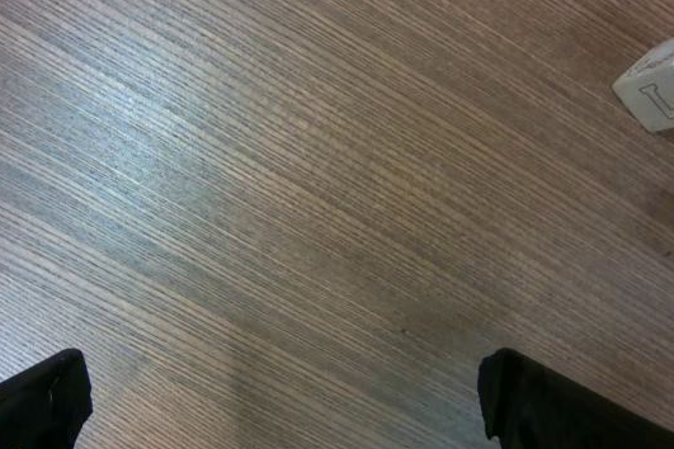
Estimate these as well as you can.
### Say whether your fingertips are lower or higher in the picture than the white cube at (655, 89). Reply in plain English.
In the picture, the fingertips appear lower than the white cube at (655, 89).

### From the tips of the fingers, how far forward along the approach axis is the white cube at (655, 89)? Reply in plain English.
The axial distance from the jaws to the white cube at (655, 89) is 114 mm.

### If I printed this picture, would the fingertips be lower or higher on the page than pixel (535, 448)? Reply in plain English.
In the picture, the fingertips appear higher than pixel (535, 448).

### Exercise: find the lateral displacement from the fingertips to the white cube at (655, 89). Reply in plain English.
The TCP must translate sideways to align with the white cube at (655, 89), by 158 mm to the right.

